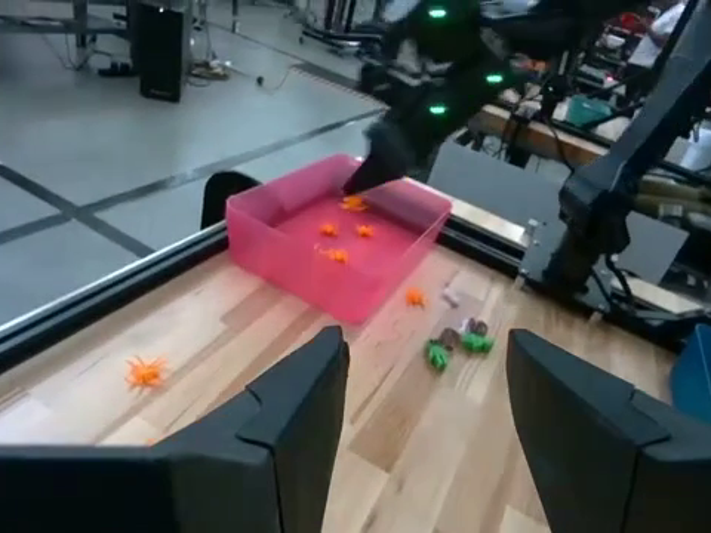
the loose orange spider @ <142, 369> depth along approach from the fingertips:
230 mm
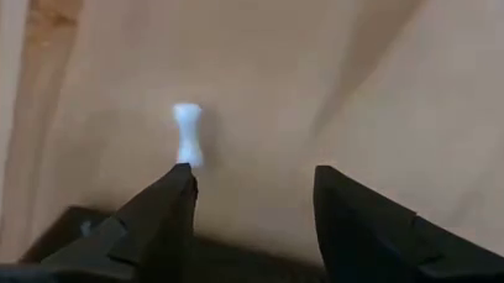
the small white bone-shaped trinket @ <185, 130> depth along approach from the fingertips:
36 mm
